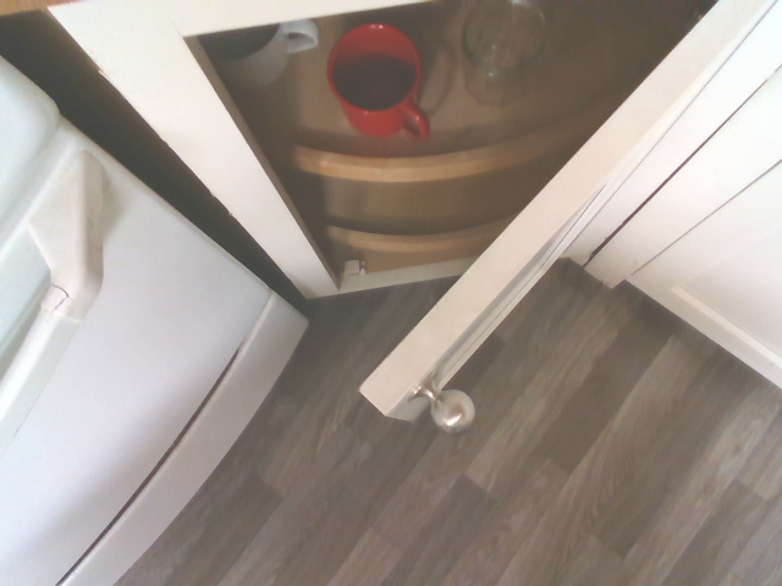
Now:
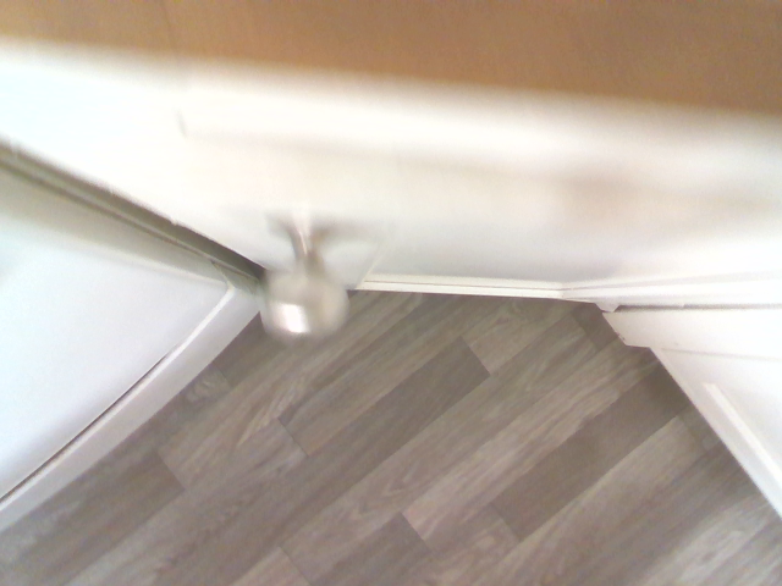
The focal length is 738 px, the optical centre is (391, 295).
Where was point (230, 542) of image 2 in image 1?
[330, 533]
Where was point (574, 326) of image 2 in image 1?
[564, 285]
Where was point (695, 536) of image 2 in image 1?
[721, 433]
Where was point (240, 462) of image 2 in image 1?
[321, 464]
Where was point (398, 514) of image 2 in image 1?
[462, 476]
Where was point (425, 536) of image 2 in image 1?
[489, 489]
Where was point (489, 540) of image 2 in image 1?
[543, 479]
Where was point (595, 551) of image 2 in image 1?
[637, 467]
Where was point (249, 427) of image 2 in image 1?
[322, 434]
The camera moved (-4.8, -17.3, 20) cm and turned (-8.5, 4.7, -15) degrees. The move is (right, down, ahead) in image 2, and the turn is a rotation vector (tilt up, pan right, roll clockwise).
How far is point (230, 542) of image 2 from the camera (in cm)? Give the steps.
In image 1: (330, 533)
Lens distortion: small
Without the rotation = (330, 533) rotated by (8.5, -4.7, 15) degrees = (228, 389)
Shift in y = 389 − 542 = -153 px
Pixels from centre = 389 − 295 = 94 px
Depth = (focal length × move down − pixels from centre × move ahead) ÷ shift = (738 × (-17.3) − 94 × 20) ÷ (-153) = (-12767.4 − 1880) ÷ (-153) = -14647.4 ÷ (-153) = 95.7 cm
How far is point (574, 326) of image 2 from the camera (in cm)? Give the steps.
In image 1: (564, 285)
Lens distortion: small
Without the rotation = (564, 285) rotated by (8.5, -4.7, 15) degrees = (514, 214)
Shift in y = 214 − 326 = -112 px
Pixels from centre = 214 − 295 = -81 px
Depth = (focal length × move down − pixels from centre × move ahead) ÷ shift = (738 × (-17.3) − (-81) × 20) ÷ (-112) = (-12767.4 − (-1620)) ÷ (-112) = -11147.4 ÷ (-112) = 99.5 cm
